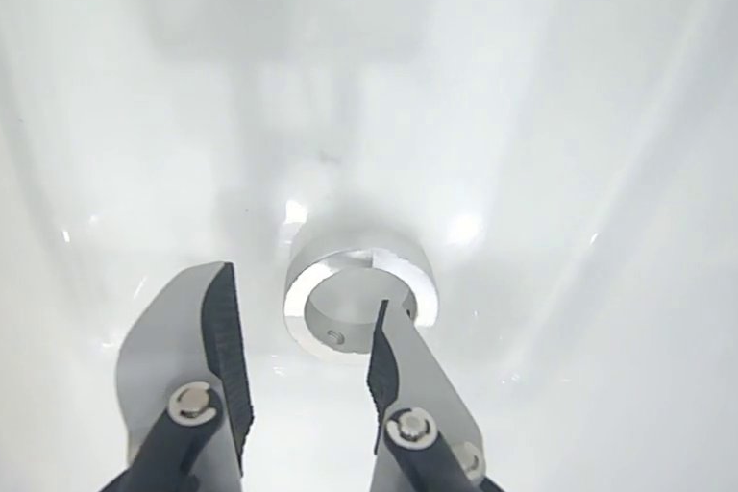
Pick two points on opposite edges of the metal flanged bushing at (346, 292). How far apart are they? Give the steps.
Actual span ≈ 4.6 cm
Edges: (284, 309), (431, 271)
Apparent span = √((431 - 284)² + (309 - 271)²) = 152 px
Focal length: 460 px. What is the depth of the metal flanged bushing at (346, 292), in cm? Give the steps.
Depth = focal length · actual span / apparent span = 460 · 4.6 / 152 = 13.9 cm
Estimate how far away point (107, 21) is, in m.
0.11
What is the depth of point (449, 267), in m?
0.15
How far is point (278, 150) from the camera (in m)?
0.13
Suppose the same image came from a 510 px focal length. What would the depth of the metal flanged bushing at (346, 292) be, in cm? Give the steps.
Depth = focal length · actual span / apparent span = 510 · 4.6 / 152 = 15.4 cm
